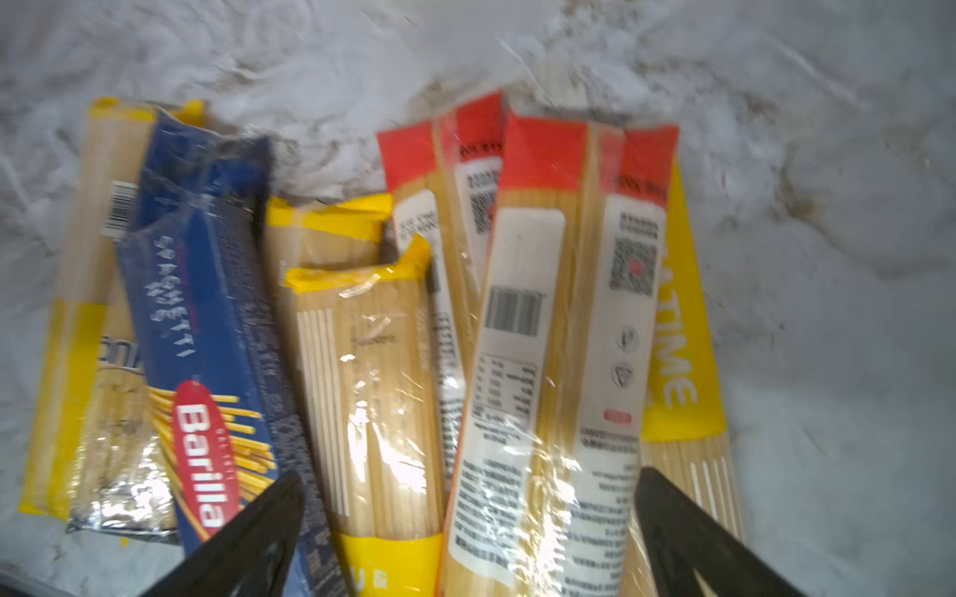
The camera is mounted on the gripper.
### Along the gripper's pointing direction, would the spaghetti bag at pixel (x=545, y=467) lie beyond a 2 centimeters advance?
Yes.

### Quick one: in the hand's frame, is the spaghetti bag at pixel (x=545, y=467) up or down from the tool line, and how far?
You'd move 4.5 centimeters down.

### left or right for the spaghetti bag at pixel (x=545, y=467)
Going by the photo, right.

